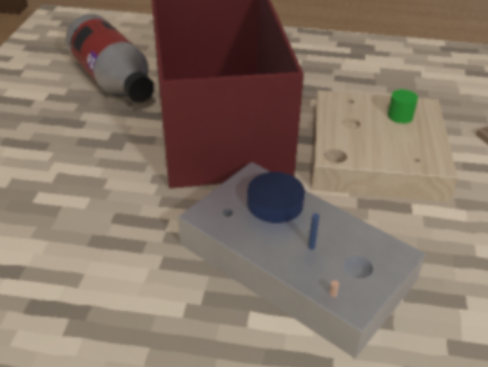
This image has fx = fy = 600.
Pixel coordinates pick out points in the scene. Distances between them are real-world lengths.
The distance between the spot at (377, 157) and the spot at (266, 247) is 15.7 cm.
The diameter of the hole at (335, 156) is 2.1 cm.
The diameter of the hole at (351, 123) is 1.8 cm.
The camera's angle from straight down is 50 degrees.
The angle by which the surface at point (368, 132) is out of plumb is 90 degrees.
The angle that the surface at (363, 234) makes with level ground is 0 degrees.
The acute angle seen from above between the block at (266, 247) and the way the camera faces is 51 degrees.
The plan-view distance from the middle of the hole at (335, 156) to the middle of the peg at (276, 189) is 9.0 cm.
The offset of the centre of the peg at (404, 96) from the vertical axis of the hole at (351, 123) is 5.3 cm.
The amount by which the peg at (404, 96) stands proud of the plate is 2.4 cm.
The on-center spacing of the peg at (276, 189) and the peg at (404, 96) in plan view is 18.7 cm.
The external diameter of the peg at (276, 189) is 4.6 cm.
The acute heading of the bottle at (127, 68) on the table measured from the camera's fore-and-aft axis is 34 degrees.
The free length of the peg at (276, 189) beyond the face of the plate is 1.5 cm.
